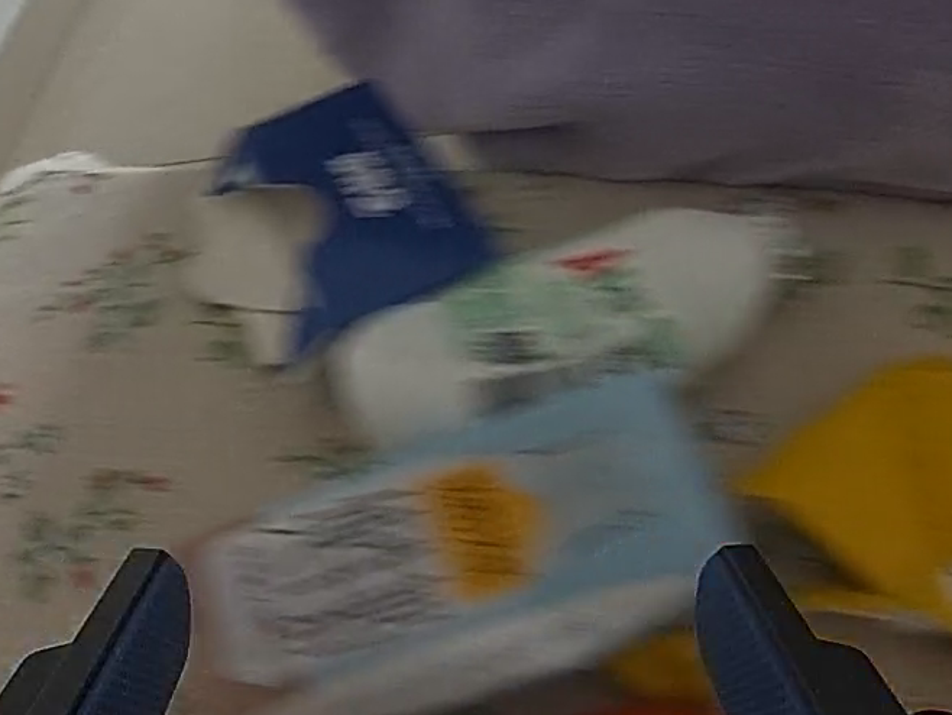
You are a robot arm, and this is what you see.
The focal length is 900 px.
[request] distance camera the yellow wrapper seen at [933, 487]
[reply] 18.1 centimetres
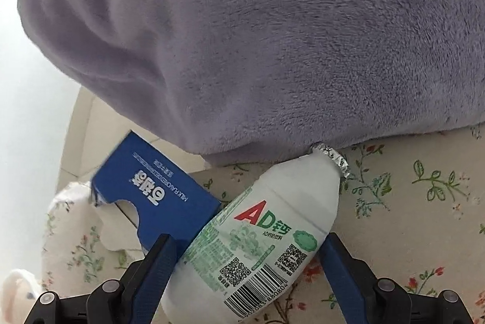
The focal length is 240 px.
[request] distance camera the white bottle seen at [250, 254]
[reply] 10.8 centimetres
